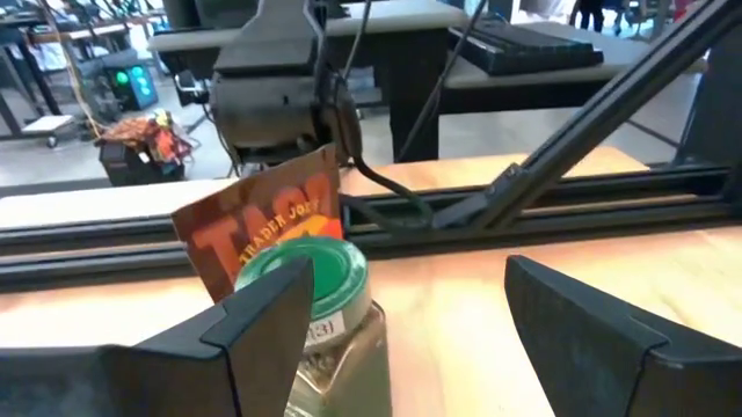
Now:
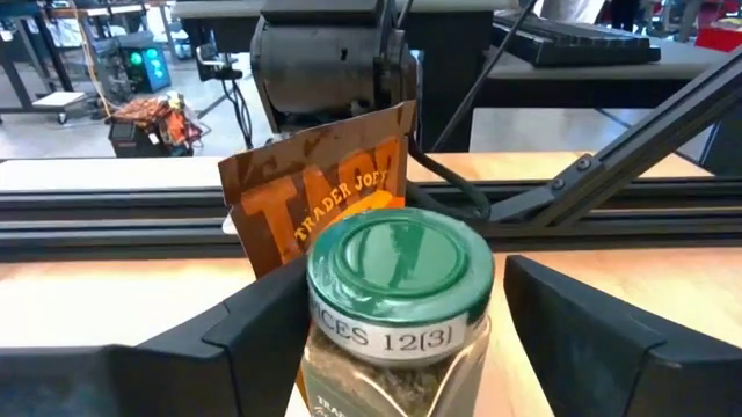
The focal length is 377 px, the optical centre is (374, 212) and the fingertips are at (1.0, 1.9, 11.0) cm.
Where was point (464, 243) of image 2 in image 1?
[348, 260]
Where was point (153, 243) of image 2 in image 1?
[139, 267]
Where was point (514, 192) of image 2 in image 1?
[458, 199]
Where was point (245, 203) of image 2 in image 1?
[196, 239]
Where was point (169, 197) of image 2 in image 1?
[150, 225]
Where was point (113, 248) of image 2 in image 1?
[101, 274]
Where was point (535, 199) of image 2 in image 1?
[472, 205]
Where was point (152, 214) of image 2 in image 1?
[135, 241]
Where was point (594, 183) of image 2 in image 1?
[519, 189]
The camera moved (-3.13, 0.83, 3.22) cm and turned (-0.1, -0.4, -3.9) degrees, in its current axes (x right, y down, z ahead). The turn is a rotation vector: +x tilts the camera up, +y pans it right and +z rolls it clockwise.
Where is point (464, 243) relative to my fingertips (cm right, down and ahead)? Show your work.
In image 1: (348, 260)
Lens distortion: small
With the camera's turn undone = (348, 260) rotated by (0.1, 0.4, 3.9) degrees = (347, 258)
Disparity in x = 347 - 464 = -117 px
Pixels from centre = 347 - 374 = -27 px
Depth = (focal length * move right - pixels from centre * move ahead) / disparity = (377 * (-3.13) - (-27) * 3.22) / (-117) = (-1180.01 - (-86.94)) / (-117) = -1093.07 / (-117) = 9.3 cm
Right of the camera = (x - centre x) * depth / focal length = (464 - 374) * 9.3 / 377 = 2.2 cm
Down from the camera = (y - centre y) * depth / focal length = (243 - 212) * 9.3 / 377 = 0.8 cm
From the fingertips = (right, down, depth) - fingertips = (2.2, 0.8, 9.3) - (1.0, 1.9, 11.0) = (1.2, -1.1, -1.7) cm
Would closing now pinch that exact spot? maybe
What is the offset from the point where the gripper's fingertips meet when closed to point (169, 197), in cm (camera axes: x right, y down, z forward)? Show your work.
In image 1: (150, 225)
Lens distortion: small, but the point shifts too little to triangulate reliably
Depth ≈ 28.8 cm
Right of the camera = (x - centre x) * depth / focal length = (169 - 374) * 28.8 / 377 = -15.7 cm
Down from the camera = (y - centre y) * depth / focal length = (197 - 212) * 28.8 / 377 = -1.1 cm
From the fingertips = (right, down, depth) - fingertips = (-15.7, -1.1, 28.8) - (1.0, 1.9, 11.0) = (-16.7, -3.0, 17.8) cm
Would closing now pinch that exact spot? no
